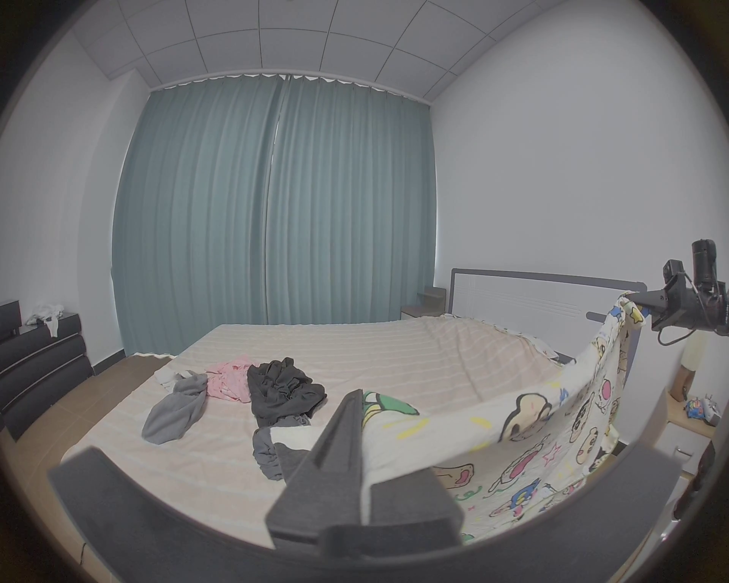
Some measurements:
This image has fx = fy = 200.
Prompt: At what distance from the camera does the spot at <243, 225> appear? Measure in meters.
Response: 1.44

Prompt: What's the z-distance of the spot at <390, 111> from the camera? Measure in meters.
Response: 1.67

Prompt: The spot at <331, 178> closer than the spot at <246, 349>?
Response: No

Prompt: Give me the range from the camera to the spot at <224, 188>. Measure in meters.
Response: 1.34

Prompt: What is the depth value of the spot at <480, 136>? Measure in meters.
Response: 1.22

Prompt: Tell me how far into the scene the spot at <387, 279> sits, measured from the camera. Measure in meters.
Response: 1.91

